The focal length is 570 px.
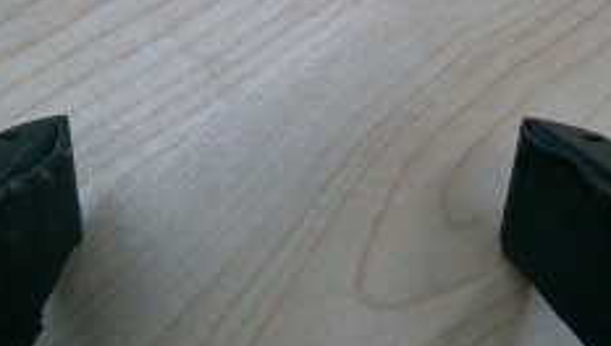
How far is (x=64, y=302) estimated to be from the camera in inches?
3.71

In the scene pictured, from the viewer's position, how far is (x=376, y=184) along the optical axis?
10.8 centimetres

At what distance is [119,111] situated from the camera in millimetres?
110

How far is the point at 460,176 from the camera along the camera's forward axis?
110 millimetres

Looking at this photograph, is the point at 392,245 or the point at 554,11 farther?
the point at 554,11

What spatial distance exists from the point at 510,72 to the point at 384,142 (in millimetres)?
32

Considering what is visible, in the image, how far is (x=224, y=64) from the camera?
11.6cm

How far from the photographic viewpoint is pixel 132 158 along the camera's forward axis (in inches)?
4.17

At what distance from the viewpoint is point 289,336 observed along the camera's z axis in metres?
0.095

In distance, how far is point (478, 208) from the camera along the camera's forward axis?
0.354ft

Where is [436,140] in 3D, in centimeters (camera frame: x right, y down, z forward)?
(2.5, -0.6, 11.3)

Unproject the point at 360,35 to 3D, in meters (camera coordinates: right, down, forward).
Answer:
(0.011, -0.029, 0.122)

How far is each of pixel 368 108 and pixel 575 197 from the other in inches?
1.83

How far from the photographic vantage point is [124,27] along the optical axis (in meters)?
0.118

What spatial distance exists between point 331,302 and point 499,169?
0.137 ft

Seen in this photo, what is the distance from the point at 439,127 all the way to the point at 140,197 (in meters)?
0.059

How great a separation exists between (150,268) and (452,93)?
0.068 metres

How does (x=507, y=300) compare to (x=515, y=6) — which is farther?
(x=515, y=6)

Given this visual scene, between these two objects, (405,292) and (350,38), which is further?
(350,38)

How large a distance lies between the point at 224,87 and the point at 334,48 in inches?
0.98

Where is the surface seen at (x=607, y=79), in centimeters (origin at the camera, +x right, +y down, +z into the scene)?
(6.1, -1.9, 12.2)
